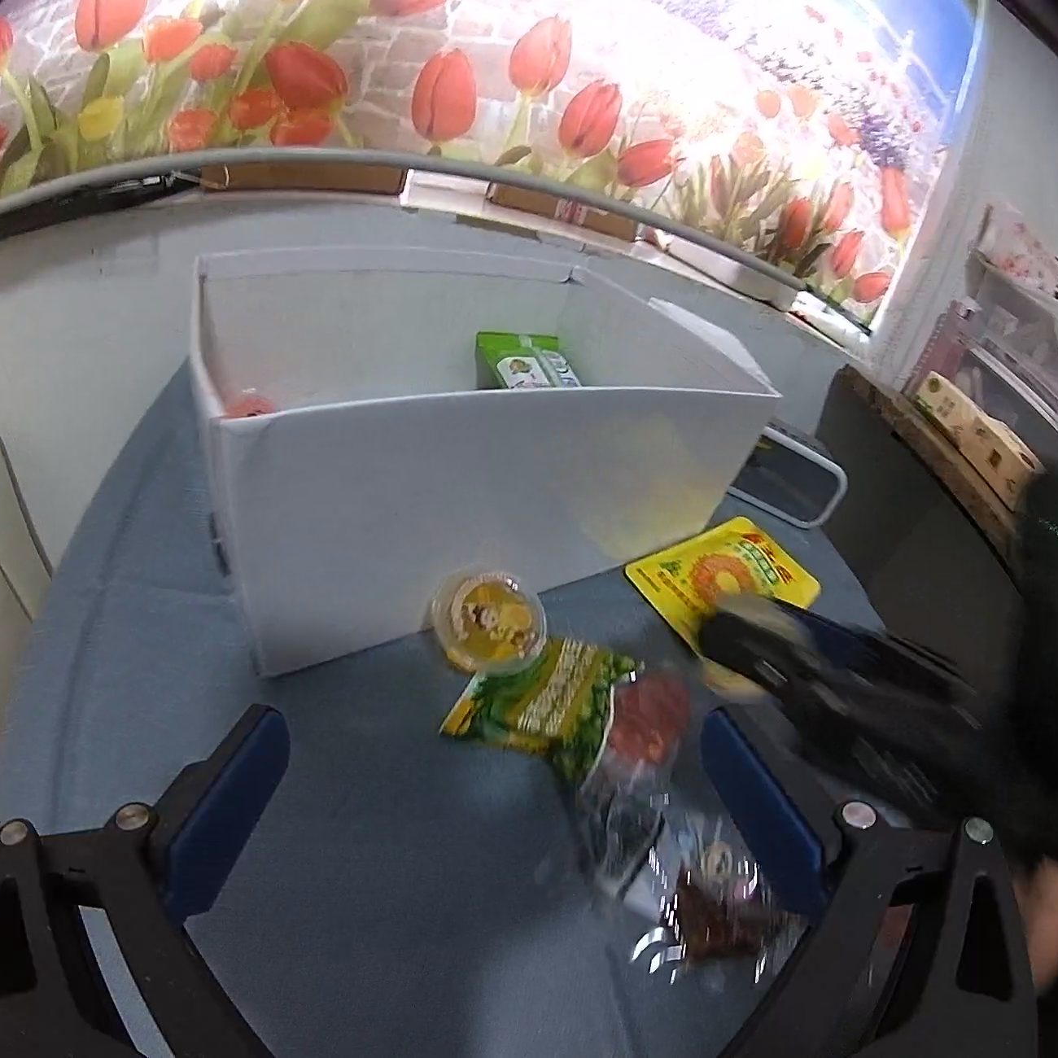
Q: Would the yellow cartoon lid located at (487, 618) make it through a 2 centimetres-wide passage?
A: No.
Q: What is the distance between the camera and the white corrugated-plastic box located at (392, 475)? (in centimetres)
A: Roughly 14.5 centimetres.
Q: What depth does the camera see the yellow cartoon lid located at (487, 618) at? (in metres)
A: Roughly 0.198 metres.
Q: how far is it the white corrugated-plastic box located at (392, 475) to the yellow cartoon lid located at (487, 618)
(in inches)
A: Roughly 3.0 inches.
